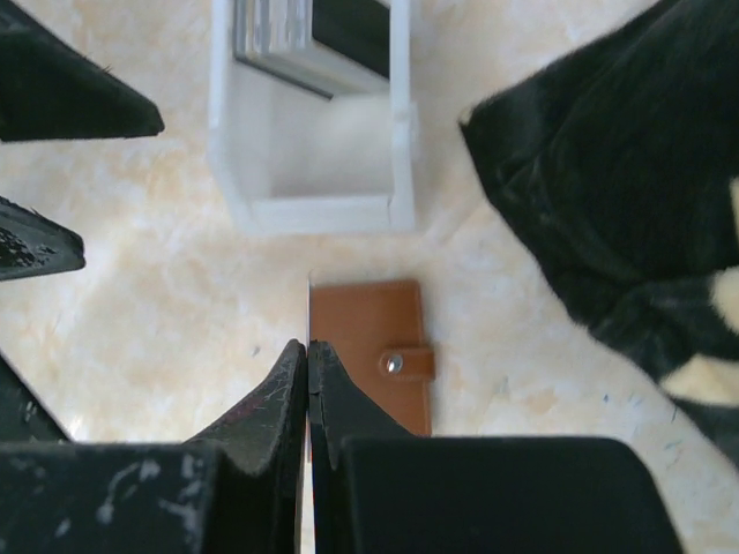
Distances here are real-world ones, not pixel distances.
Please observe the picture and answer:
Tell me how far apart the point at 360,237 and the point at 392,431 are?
277mm

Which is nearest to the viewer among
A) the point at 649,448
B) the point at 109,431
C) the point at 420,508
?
the point at 420,508

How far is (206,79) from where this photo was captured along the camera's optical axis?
1.253 ft

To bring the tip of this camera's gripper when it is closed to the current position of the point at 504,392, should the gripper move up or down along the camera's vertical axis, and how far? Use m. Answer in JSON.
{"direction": "down", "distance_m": 0.054}

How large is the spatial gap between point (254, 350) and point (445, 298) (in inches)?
5.61

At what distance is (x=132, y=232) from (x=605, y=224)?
0.33m

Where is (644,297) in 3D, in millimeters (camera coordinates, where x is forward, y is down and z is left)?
(255, 10, -134)

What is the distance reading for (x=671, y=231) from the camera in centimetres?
23.0

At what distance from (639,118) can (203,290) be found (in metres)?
0.29

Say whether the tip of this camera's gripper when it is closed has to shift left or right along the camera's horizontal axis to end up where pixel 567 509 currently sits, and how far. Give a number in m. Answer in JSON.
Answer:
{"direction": "right", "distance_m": 0.030}

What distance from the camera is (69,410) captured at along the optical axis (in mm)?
387

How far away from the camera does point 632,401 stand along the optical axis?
0.32 meters

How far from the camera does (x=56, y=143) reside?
0.40 m

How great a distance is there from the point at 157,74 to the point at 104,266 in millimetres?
162

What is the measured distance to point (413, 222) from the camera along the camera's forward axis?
12.44 inches

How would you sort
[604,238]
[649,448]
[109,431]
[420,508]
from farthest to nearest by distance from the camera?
[109,431] > [649,448] > [604,238] > [420,508]

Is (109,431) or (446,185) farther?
(109,431)

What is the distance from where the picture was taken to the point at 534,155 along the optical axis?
313 mm

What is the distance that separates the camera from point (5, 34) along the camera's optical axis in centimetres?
16.8

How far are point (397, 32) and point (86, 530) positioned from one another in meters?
0.29

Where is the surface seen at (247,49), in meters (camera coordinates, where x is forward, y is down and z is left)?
(0.295, -0.137, 0.073)

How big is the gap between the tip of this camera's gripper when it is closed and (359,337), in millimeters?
187

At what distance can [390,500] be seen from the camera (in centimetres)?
3.2

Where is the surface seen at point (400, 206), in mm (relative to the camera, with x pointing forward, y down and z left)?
(304, -43, -18)

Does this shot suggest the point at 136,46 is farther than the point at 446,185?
Yes

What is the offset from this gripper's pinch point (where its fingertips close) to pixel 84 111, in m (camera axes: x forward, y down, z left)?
(0.042, -0.088, 0.096)

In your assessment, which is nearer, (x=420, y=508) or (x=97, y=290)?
(x=420, y=508)
